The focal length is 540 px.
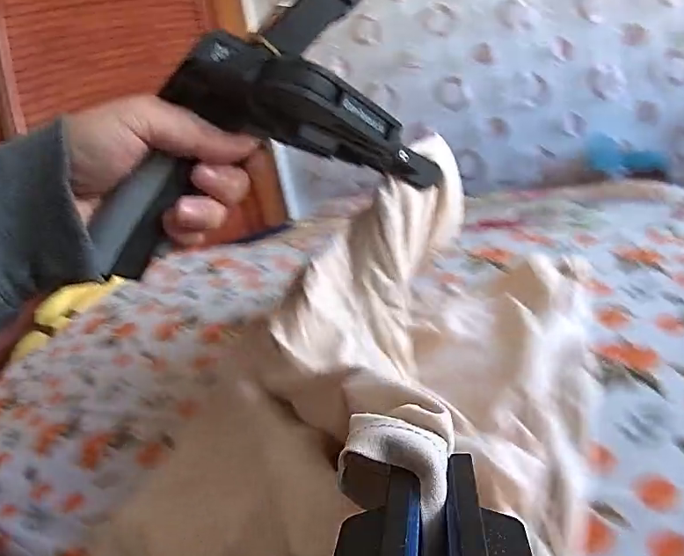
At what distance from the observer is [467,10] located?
6.439ft

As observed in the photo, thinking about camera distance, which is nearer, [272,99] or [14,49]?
[272,99]

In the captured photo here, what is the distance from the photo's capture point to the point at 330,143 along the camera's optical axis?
0.29 m

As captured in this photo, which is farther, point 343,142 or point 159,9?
point 159,9

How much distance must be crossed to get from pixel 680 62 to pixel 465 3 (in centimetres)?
86.7

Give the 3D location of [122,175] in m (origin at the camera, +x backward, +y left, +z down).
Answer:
(-0.294, 0.128, -0.060)

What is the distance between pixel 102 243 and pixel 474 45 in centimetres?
205.6

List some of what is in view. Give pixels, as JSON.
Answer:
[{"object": "orange-print blanket", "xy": [654, 402]}]

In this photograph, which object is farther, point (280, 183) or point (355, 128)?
point (280, 183)

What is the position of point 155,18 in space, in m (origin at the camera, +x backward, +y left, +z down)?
(-1.232, 0.496, -0.663)

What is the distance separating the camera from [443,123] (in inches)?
86.51

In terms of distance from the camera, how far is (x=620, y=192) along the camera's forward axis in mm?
1349

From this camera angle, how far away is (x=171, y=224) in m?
0.30

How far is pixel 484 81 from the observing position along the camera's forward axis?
2055mm

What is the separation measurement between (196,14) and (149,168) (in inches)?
50.86

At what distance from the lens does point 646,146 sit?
1.85 metres

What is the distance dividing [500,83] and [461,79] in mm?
162

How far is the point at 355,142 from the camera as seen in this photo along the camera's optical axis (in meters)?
0.29
